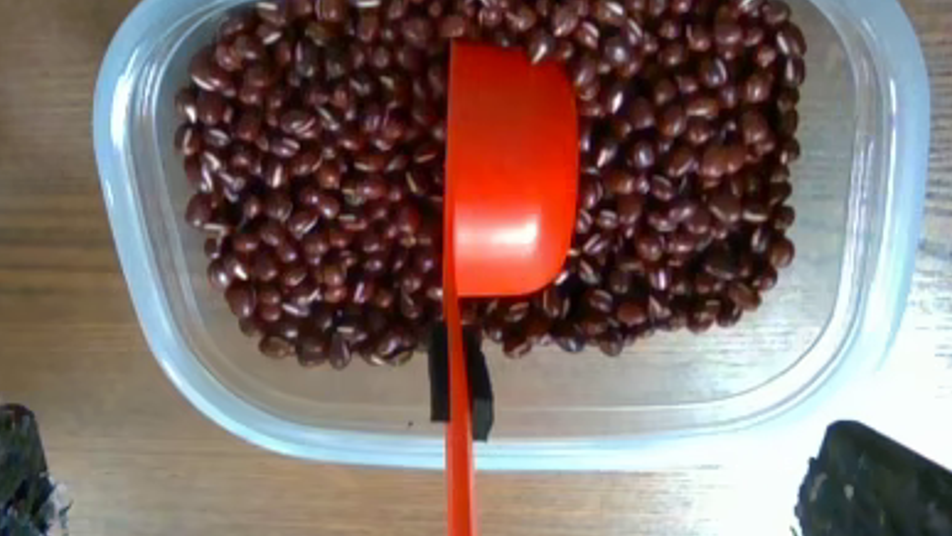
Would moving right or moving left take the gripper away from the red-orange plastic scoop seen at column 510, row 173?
left
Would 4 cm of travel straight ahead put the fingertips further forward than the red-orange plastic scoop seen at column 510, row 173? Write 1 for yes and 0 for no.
0
